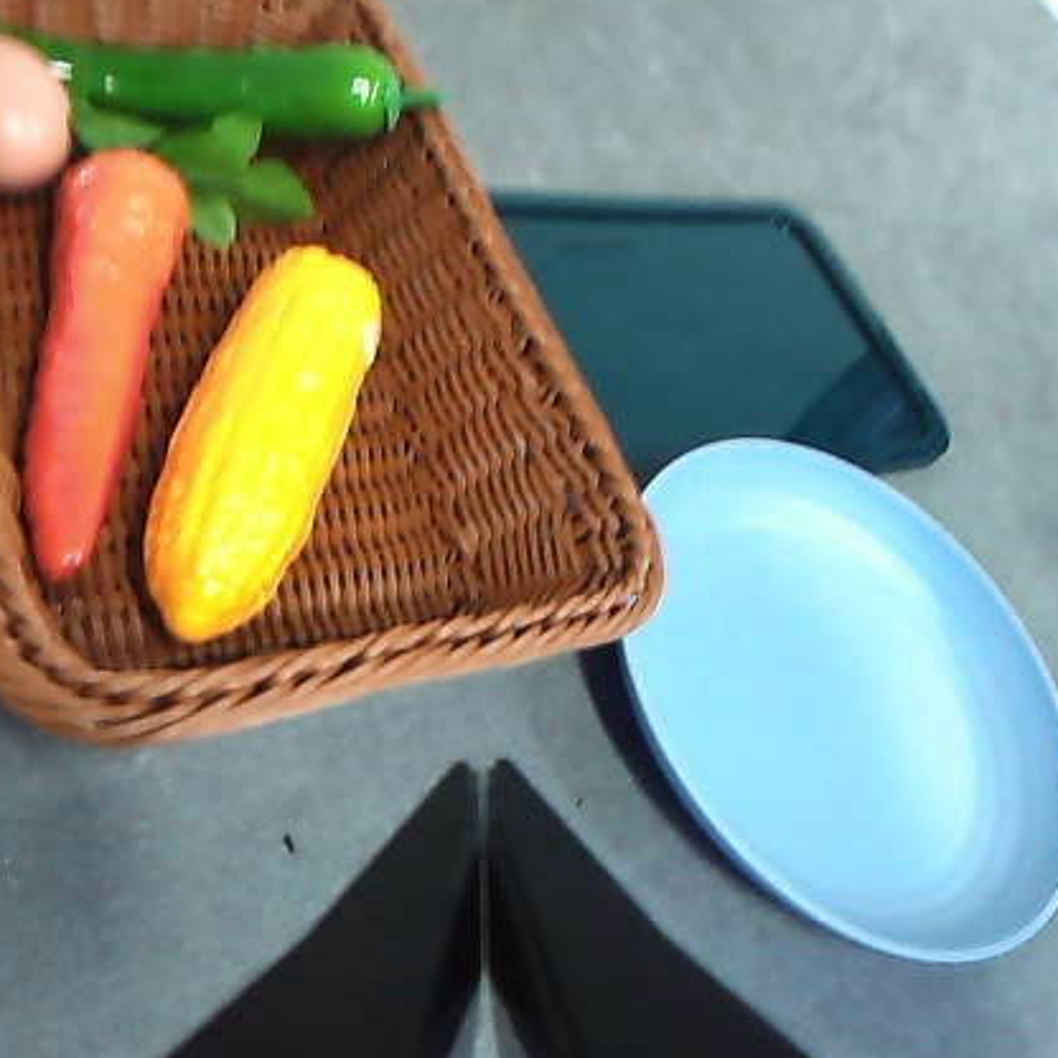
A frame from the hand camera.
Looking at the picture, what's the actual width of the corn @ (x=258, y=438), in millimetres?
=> 45 millimetres
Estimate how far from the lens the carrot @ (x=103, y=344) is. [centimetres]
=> 32.9 centimetres
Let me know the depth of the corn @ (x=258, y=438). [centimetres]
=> 31.9 centimetres
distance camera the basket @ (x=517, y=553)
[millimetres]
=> 370 millimetres
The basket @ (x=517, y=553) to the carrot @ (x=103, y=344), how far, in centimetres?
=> 14.0 centimetres
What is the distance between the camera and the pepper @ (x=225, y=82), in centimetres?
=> 39.9 centimetres
